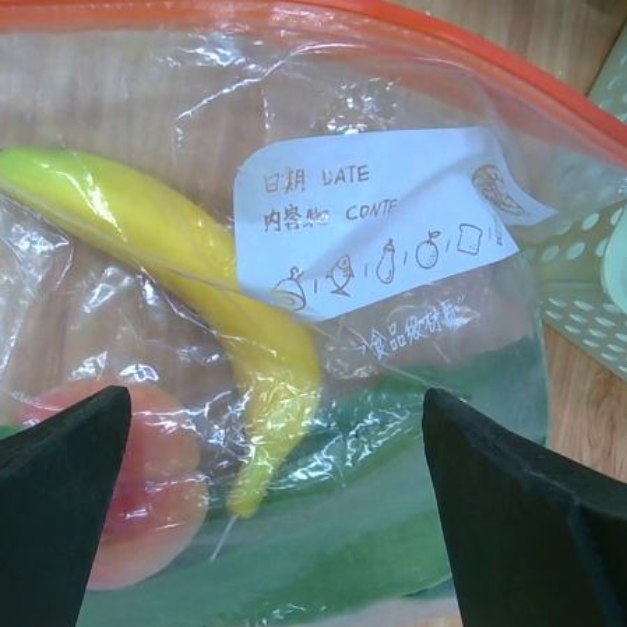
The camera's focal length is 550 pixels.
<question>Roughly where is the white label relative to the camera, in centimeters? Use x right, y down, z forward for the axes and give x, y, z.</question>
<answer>(1.5, -3.1, 15.5)</answer>
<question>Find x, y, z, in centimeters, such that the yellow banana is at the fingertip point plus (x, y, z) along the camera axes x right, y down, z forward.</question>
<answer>(-6.0, -6.4, 3.2)</answer>
